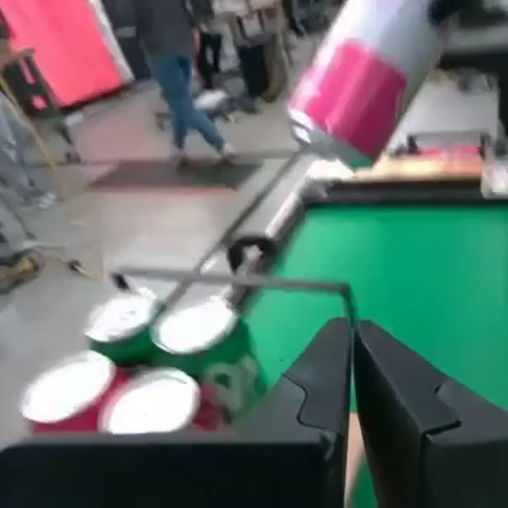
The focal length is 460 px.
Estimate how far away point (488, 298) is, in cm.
50.9
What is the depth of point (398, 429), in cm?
6.9
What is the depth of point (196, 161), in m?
3.503
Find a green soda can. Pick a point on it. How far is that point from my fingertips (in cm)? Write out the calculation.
Where the fingertips would meet: at (351, 338), depth ≈ 11.0 cm
Green soda can: at (117, 330), depth ≈ 31.8 cm
Forward = object depth - fingertip depth = 31.8 - 11.0 = 20.8 cm
Right of the fingertips ≈ -14.3 cm
Down from the fingertips ≈ 3.2 cm
Straight-line distance = √(forward² + right² + down²) = √(20.8² + (-14.3)² + 3.2²) = 25.4 cm
